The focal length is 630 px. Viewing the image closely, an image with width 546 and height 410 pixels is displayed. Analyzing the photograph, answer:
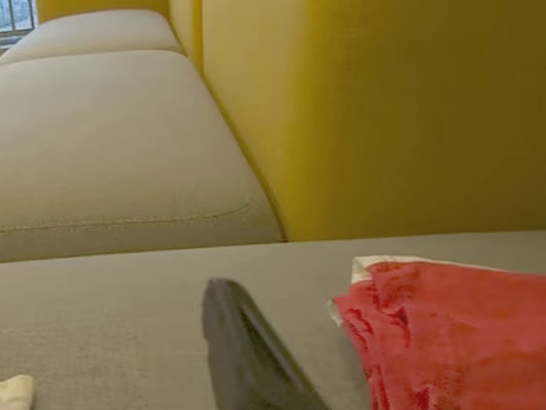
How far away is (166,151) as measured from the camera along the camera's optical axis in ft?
2.681

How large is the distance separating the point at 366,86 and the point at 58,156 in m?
0.374

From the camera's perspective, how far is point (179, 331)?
0.375m

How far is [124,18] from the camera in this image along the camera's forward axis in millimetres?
2402

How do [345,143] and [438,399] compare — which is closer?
[438,399]

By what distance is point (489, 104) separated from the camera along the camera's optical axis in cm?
64.5

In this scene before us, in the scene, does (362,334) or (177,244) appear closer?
(362,334)

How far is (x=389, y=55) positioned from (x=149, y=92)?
0.608m

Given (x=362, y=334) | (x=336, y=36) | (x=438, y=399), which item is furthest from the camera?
(x=336, y=36)

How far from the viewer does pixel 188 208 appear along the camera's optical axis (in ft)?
2.289

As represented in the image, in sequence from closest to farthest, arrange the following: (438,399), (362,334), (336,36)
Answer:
(438,399) < (362,334) < (336,36)

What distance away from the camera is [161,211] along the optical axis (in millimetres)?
686

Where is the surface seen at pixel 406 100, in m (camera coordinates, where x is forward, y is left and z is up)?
(0.637, -0.113, 0.093)

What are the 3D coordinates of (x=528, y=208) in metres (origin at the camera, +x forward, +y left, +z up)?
(0.693, -0.230, -0.006)

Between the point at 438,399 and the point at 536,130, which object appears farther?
the point at 536,130

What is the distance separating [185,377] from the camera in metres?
0.334

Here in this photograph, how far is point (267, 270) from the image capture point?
46.4 cm

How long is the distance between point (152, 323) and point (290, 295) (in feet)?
0.306

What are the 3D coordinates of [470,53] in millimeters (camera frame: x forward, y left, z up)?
(627, -161, 129)

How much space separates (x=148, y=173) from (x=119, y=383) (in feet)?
1.448

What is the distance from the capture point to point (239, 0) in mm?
1066

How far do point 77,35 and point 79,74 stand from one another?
828 mm

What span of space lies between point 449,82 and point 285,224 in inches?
8.67
